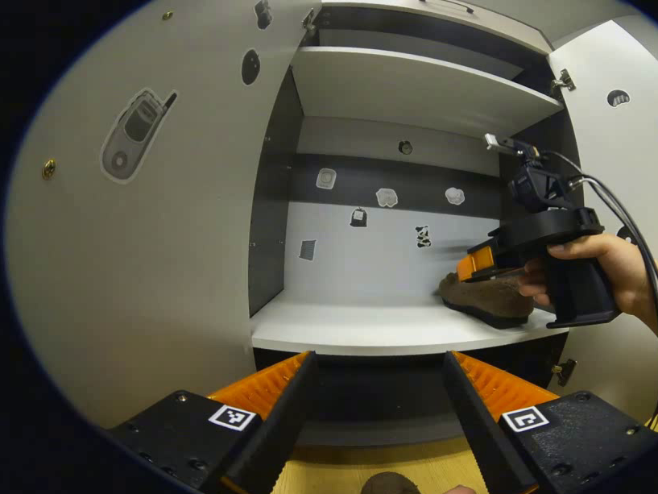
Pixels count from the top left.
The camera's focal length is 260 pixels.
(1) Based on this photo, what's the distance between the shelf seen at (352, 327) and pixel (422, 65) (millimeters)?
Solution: About 442 millimeters apart.
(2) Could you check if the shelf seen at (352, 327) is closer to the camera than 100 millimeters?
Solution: no
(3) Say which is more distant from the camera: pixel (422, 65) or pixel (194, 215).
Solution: That's pixel (422, 65).
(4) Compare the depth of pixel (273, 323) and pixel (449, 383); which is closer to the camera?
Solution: Pixel (449, 383) is closest.
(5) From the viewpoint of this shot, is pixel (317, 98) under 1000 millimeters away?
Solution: yes
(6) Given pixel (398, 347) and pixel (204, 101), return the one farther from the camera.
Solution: My answer is pixel (398, 347).
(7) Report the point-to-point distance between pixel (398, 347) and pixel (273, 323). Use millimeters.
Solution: Best guess: 157 millimeters.
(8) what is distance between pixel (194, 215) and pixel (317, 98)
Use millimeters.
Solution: Around 414 millimeters.
